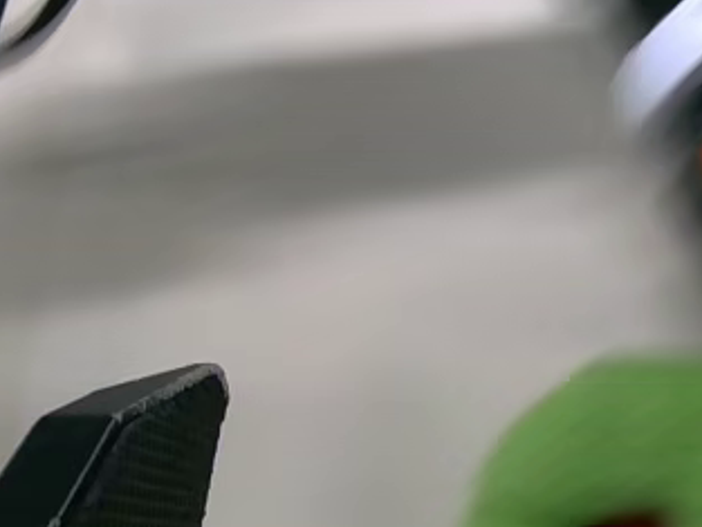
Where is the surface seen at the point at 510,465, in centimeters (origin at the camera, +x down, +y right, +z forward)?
(3.4, 2.7, 14.3)

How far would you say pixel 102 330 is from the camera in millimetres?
192

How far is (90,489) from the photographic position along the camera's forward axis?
0.222ft

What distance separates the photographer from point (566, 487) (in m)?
0.136

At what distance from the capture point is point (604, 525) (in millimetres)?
134

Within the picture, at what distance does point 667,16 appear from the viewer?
0.151 metres

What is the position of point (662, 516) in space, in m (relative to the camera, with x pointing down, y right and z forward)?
(0.039, 0.049, 0.130)

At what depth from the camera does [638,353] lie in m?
0.167

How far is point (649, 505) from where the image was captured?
130mm

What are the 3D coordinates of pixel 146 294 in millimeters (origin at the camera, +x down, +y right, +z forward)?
(7, -44, 197)

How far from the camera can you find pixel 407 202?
20.7 centimetres

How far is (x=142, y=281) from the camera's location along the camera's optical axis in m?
0.200
